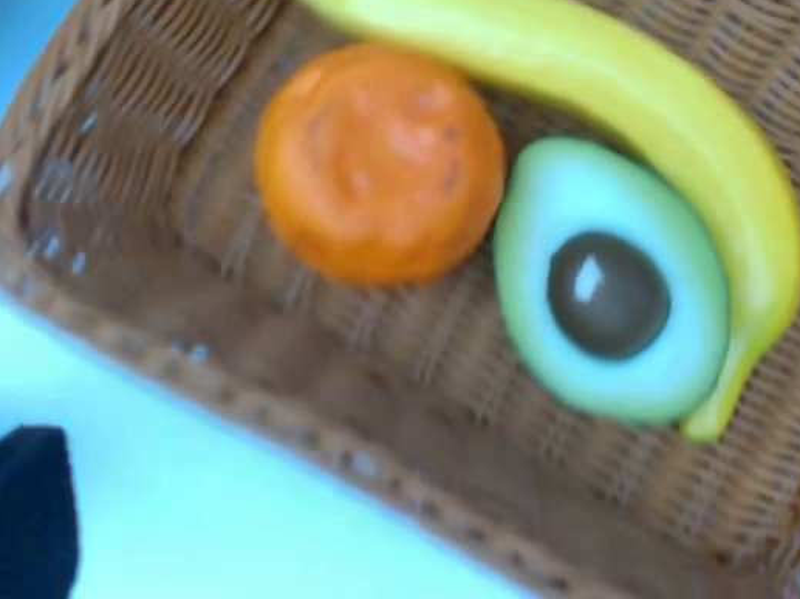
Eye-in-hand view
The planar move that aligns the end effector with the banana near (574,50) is 42 millimetres to the right and 18 millimetres up.
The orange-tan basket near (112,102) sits 190 millimetres from the gripper's fingertips.
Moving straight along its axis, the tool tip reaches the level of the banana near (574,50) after 178 millimetres.
